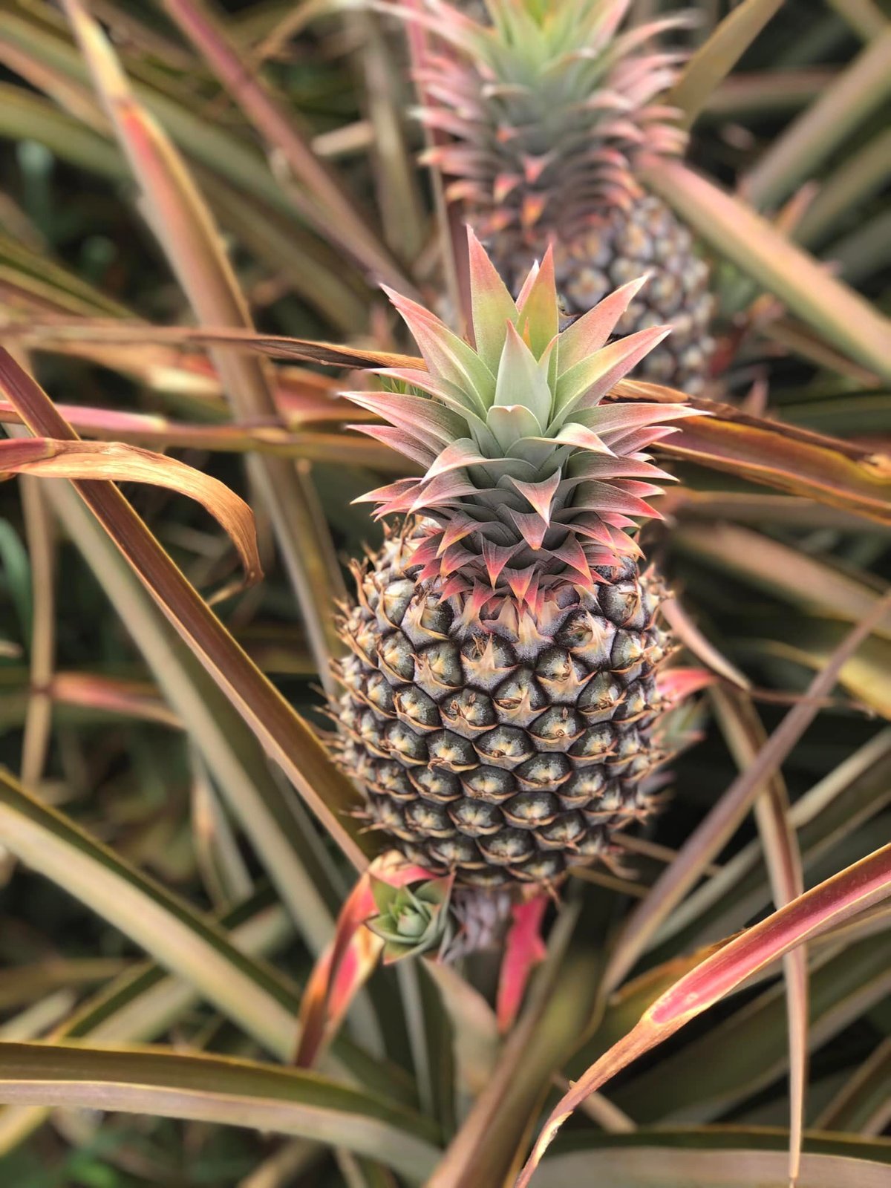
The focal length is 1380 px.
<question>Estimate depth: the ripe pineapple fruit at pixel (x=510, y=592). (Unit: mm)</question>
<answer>487 mm</answer>
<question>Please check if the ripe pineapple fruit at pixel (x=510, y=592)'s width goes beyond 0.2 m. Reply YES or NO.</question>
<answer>NO</answer>
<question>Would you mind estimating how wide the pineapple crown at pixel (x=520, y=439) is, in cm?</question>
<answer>12.4 cm</answer>
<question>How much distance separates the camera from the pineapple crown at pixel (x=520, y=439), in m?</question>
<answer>0.477 m</answer>
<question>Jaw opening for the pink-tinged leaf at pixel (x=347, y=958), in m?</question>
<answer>0.021 m</answer>
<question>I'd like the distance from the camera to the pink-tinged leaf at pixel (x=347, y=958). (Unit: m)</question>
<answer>0.585 m</answer>
